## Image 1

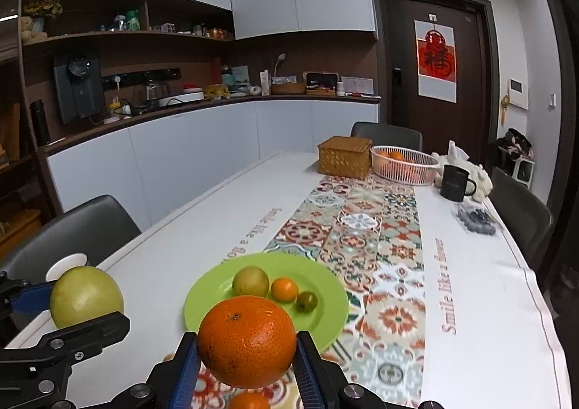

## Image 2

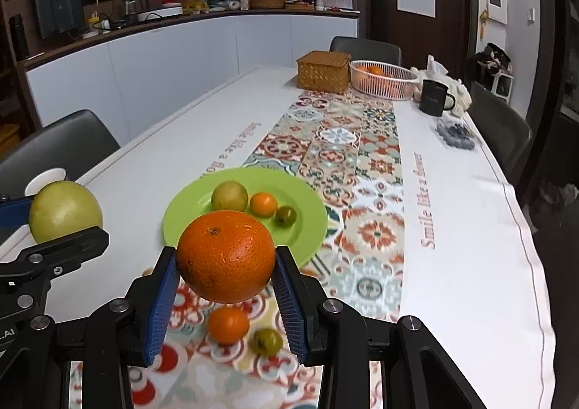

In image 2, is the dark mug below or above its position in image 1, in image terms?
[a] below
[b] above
b
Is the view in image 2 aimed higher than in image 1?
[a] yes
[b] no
b
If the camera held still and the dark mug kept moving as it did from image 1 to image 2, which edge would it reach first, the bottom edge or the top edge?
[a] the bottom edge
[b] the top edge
b
